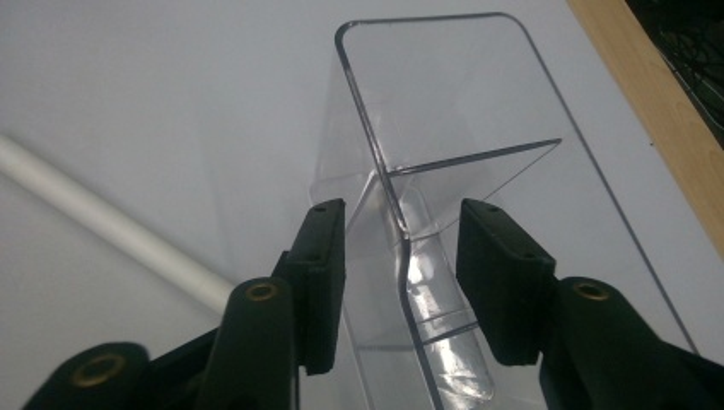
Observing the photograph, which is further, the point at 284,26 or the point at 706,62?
the point at 706,62

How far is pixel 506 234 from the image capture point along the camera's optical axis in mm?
85

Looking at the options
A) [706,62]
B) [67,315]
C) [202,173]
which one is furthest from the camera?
[706,62]

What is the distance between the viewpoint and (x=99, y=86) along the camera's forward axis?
0.184m

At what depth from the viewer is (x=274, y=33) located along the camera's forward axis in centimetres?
22.1

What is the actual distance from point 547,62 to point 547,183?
0.609 feet

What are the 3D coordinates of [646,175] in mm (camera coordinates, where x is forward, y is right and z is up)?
(248, 193, 21)

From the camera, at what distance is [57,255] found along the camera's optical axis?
15.4 cm

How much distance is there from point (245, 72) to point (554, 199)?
17.0cm

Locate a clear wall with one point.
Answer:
(388, 190)

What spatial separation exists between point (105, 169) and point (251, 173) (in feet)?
0.216

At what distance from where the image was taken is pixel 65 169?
0.546 feet

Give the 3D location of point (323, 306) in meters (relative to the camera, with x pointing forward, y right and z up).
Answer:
(0.065, -0.006, -0.018)

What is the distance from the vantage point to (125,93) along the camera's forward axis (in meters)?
0.186

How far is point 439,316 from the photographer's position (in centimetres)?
18.2

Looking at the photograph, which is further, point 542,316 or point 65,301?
point 65,301

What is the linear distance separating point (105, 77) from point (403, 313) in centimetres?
19.3

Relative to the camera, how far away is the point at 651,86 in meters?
0.305
